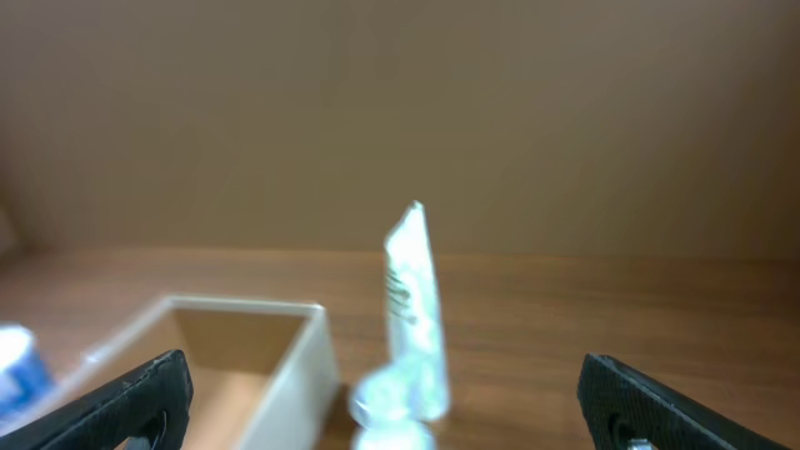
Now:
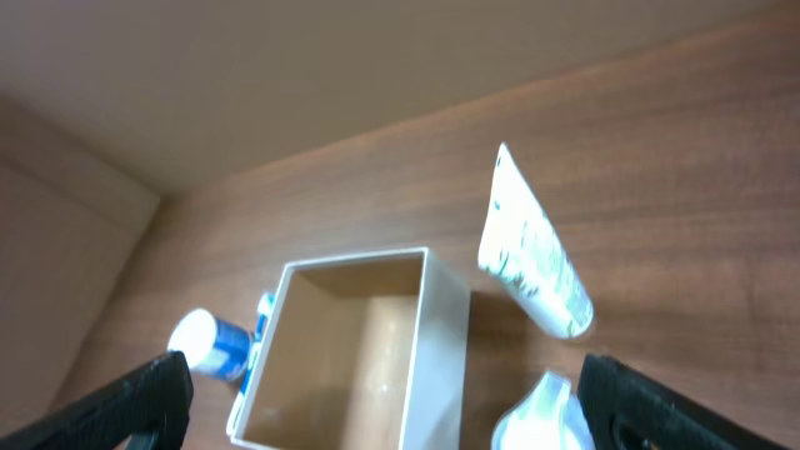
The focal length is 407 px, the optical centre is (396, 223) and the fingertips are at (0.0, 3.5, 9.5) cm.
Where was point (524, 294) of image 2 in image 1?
[404, 319]
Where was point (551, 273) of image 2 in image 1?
[429, 318]
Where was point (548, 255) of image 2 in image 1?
[428, 301]
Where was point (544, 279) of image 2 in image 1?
[423, 316]
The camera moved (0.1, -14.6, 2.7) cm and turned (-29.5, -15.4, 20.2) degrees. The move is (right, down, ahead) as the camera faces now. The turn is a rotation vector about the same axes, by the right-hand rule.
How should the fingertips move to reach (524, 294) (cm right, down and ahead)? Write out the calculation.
Match in image 1: (404, 319)
Lens distortion: small
With the camera's turn undone = (404, 319) rotated by (29.5, 15.4, -20.2) degrees = (515, 77)
Parallax in y = 77 - 294 = -217 px
Pixels from centre = 77 - 223 = -146 px
Depth = (focal length · move down - pixels from centre · move ahead) / parallax = (407 · (-14.6) - (-146) · 2.7) / (-217) = (-5942.2 - (-394.2)) / (-217) = -5548 / (-217) = 25.6 cm
Right of the camera = (x - centre x) · depth / focal length = (524 - 396) · 25.6 / 407 = 8.1 cm
Down from the camera = (y - centre y) · depth / focal length = (294 - 223) · 25.6 / 407 = 4.5 cm
Offset = (right, down, depth) - fingertips = (8.1, 4.5, 25.6) - (0.0, 3.5, 9.5) = (8.1, 1.0, 16.1) cm
Between the fingers? no
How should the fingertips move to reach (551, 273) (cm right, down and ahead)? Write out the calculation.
Match in image 1: (429, 318)
Lens distortion: small
With the camera's turn undone = (429, 318) rotated by (29.5, 15.4, -20.2) degrees = (542, 65)
Parallax in y = 65 - 273 = -208 px
Pixels from centre = 65 - 223 = -158 px
Depth = (focal length · move down - pixels from centre · move ahead) / parallax = (407 · (-14.6) - (-158) · 2.7) / (-208) = (-5942.2 - (-426.6)) / (-208) = -5515.6 / (-208) = 26.5 cm
Right of the camera = (x - centre x) · depth / focal length = (551 - 396) · 26.5 / 407 = 10.1 cm
Down from the camera = (y - centre y) · depth / focal length = (273 - 223) · 26.5 / 407 = 3.3 cm
Offset = (right, down, depth) - fingertips = (10.1, 3.3, 26.5) - (0.0, 3.5, 9.5) = (10.1, -0.2, 17.0) cm
Between the fingers? no
